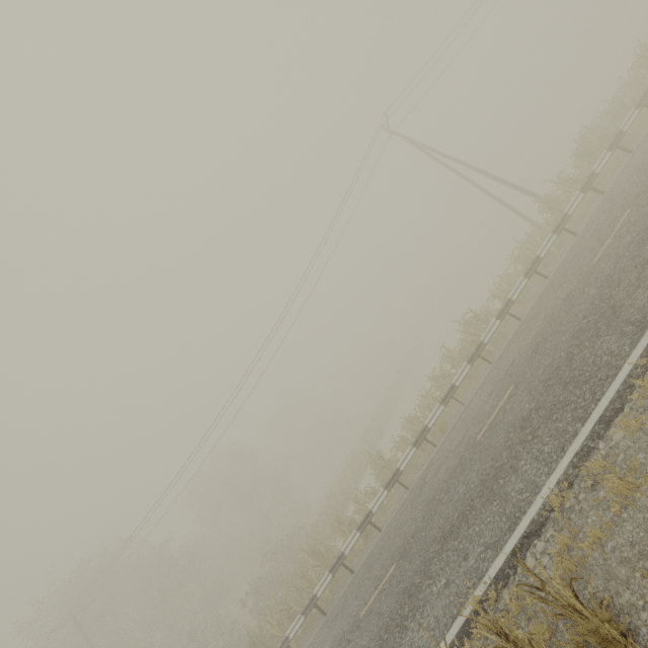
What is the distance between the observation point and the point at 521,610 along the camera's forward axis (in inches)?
180

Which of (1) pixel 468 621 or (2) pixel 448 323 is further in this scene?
(2) pixel 448 323

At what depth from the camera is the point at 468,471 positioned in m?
8.25

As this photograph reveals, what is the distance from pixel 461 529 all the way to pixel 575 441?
312 cm

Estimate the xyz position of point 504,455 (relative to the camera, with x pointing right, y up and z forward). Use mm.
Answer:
(3964, -2875, 7105)

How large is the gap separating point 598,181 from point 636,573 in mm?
16458

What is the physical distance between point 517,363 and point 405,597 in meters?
6.74

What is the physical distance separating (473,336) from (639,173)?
7.41 meters

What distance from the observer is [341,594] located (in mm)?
12227

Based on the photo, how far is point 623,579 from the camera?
3.59m

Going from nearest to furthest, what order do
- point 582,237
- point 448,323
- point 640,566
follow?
point 640,566, point 582,237, point 448,323

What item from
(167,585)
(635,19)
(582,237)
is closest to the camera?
(582,237)

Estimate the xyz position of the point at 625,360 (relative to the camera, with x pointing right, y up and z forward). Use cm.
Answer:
(510, -63, 548)

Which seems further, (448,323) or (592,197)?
(448,323)

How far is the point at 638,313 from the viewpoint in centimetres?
589

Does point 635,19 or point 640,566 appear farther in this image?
point 635,19

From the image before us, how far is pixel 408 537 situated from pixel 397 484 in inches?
251
